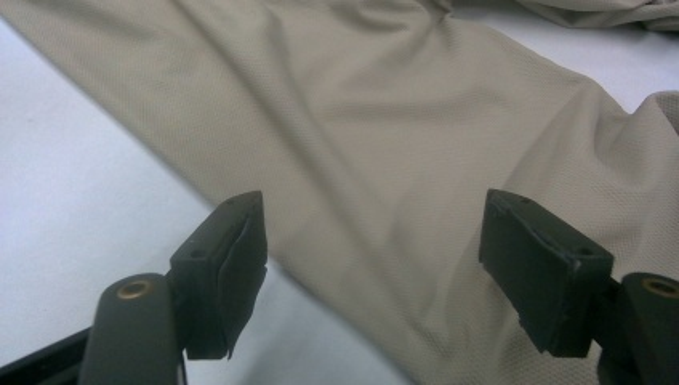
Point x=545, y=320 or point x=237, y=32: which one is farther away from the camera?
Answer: point x=237, y=32
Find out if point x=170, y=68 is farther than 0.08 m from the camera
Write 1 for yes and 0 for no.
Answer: 1
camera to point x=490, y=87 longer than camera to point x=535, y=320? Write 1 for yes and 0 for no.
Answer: 1
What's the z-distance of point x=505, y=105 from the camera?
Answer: roughly 0.164 m
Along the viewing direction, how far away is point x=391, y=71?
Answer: roughly 0.171 m
